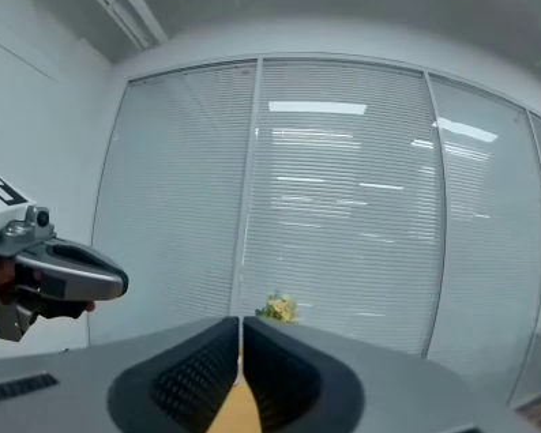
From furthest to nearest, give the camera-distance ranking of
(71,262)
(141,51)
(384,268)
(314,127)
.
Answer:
(141,51)
(314,127)
(384,268)
(71,262)

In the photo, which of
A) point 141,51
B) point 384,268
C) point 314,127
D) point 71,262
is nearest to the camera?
point 71,262

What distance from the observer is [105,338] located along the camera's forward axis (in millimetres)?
1043

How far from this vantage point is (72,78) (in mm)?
900

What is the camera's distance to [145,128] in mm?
1161

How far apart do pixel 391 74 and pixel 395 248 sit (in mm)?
1042

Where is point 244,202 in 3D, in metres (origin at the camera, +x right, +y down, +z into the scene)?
(-0.132, -0.074, 1.050)

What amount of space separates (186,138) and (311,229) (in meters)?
0.897

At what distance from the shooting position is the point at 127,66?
1.249m

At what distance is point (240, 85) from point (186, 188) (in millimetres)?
729

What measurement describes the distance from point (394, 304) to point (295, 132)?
3.353 feet

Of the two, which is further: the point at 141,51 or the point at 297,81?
the point at 141,51

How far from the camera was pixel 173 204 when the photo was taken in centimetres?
109.1

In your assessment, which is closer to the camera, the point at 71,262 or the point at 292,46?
the point at 71,262

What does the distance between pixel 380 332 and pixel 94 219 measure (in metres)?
1.896

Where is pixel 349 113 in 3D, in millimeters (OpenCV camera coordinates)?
(449, -564, 1057)

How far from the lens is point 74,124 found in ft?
3.225

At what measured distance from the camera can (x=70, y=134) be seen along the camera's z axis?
96.2 cm

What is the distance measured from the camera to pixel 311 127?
1069mm

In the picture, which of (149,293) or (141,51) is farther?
(141,51)

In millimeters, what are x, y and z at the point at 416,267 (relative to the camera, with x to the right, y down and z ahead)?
(741, 253, 937)

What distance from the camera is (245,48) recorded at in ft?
3.766

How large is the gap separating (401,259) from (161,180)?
1385mm
